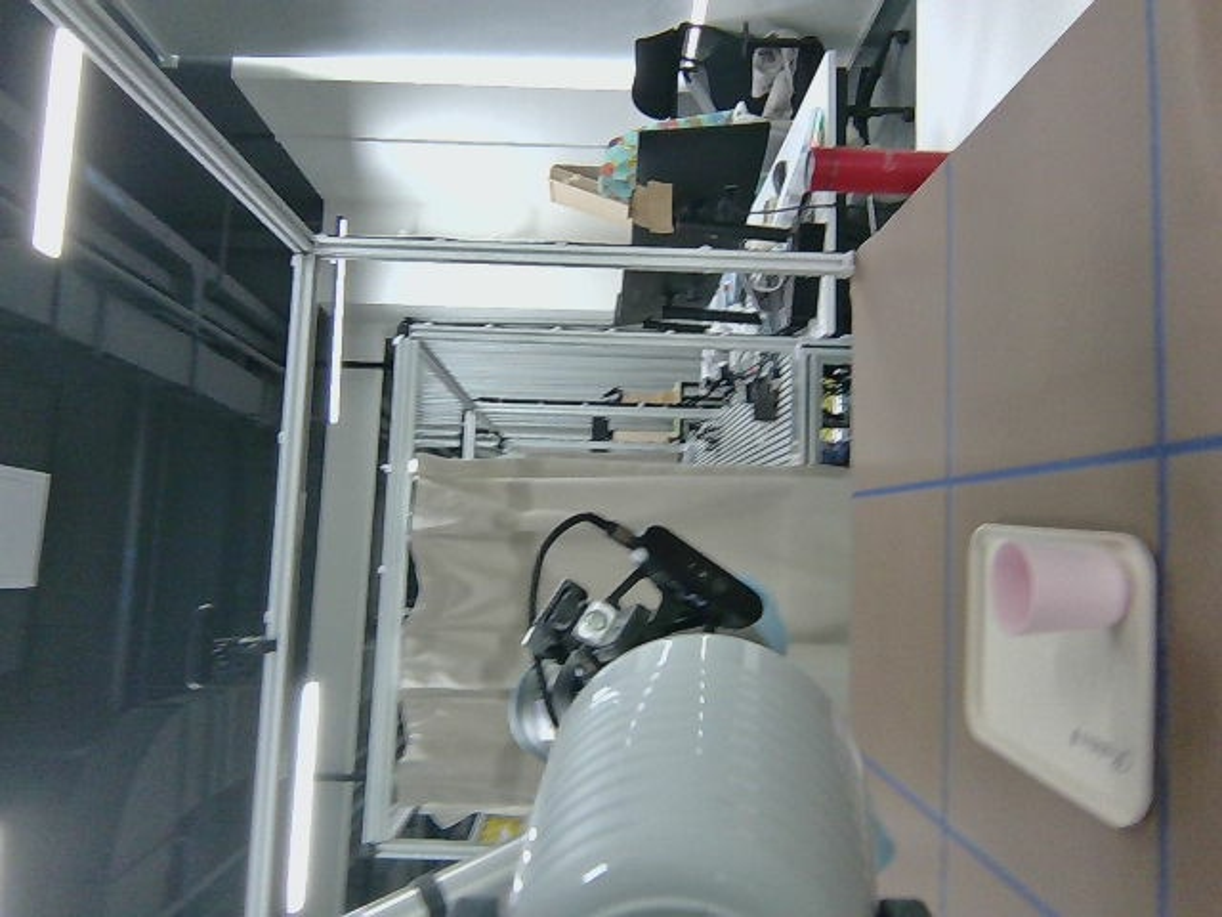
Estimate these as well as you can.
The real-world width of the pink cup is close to 2.6 inches.
